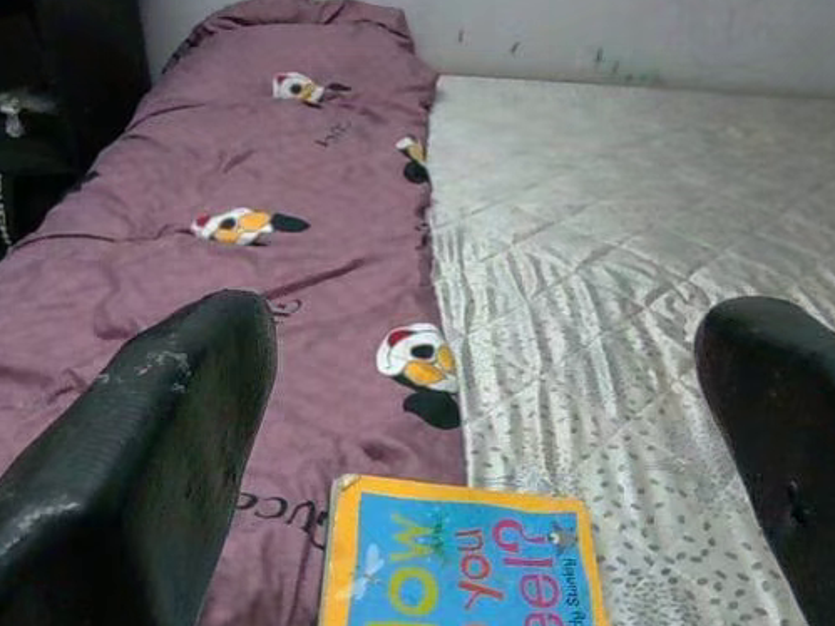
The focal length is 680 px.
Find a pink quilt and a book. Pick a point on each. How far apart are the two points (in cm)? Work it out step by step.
Pink quilt: at (265, 173), depth ≈ 95.5 cm
Book: at (459, 586), depth ≈ 44.4 cm
Difference across the image ≈ 44.2 cm
Depth difference = 95.5 - 44.4 = 51.1 cm
Straight-line distance = √(difference across the image² + depth difference²) = √(44.2² + 51.1²) = 67.6 cm
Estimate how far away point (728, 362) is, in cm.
9.2
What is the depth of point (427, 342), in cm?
66.4
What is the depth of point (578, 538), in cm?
48.8
